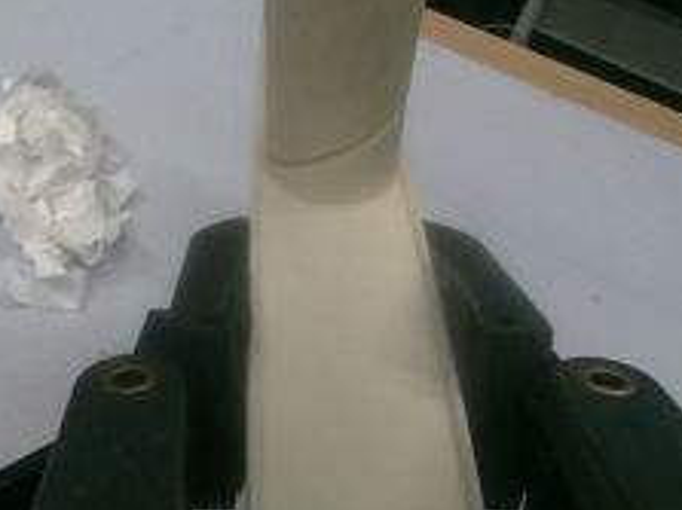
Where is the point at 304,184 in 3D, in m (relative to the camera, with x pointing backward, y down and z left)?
(-0.115, -0.012, 0.007)

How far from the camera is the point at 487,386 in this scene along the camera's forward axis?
81 mm

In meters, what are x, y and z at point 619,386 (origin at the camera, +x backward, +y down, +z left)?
(-0.075, 0.014, -0.030)

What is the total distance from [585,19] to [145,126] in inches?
60.24

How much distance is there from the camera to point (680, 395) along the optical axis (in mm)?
262

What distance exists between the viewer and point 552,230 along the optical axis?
31.7cm

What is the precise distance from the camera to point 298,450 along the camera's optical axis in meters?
0.077

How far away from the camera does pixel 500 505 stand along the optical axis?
0.277 feet

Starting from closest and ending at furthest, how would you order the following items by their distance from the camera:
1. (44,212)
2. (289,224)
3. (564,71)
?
(289,224) → (44,212) → (564,71)

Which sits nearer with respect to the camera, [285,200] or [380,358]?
[380,358]

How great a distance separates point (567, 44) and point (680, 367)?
1.534 m

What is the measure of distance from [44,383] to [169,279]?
0.059 m

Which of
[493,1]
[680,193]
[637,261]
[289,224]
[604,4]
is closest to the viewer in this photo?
[289,224]

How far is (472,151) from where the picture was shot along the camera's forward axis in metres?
0.351

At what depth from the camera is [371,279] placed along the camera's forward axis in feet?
0.313

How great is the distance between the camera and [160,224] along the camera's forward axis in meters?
0.257

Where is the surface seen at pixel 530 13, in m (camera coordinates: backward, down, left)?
(-1.620, -0.572, -0.443)

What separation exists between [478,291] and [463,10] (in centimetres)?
178.6

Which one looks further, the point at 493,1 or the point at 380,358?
the point at 493,1

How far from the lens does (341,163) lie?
11.5cm

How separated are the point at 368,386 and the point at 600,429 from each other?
2.7cm

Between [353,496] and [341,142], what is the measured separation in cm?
6.1

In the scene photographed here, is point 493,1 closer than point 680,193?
No
